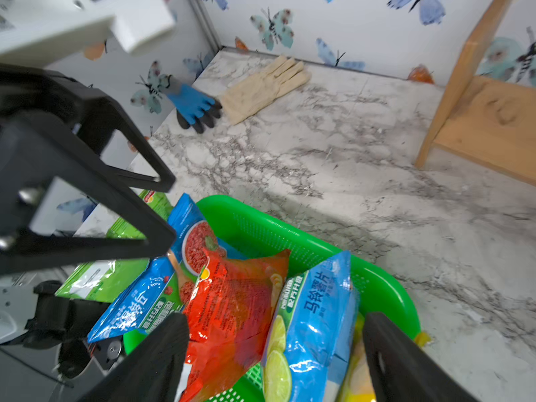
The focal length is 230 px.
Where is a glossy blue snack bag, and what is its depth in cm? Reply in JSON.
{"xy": [307, 352], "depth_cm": 18.5}
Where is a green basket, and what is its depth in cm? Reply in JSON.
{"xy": [260, 235], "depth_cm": 39.9}
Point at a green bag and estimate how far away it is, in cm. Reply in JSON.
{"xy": [101, 279], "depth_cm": 24.0}
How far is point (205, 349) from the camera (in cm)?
19.3
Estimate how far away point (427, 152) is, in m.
0.380
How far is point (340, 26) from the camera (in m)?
0.522
